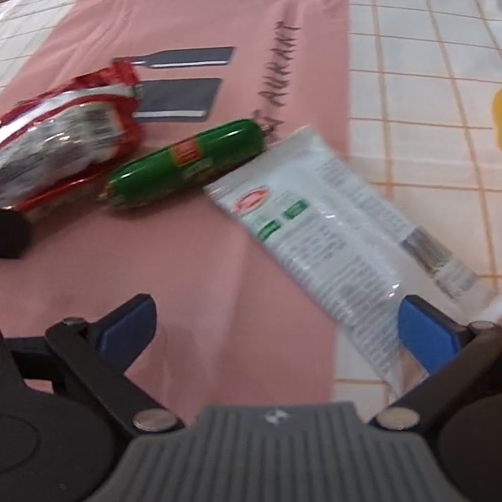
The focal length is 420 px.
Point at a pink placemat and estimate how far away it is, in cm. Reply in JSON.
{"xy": [242, 335], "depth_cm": 16.2}
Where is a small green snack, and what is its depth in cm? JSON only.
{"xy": [196, 161], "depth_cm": 19.6}
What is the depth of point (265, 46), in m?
0.286
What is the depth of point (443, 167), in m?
0.207
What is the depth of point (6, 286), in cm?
18.1
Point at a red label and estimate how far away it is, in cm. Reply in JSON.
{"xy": [254, 198], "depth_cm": 19.6}
